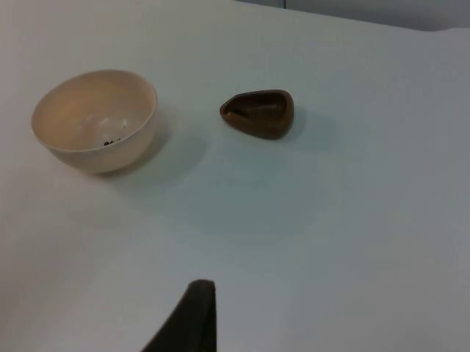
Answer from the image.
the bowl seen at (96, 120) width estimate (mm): 141
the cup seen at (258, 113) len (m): 0.095
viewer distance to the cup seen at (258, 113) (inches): 22.7
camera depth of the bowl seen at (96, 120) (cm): 58.9
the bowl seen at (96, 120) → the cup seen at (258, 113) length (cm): 21.2
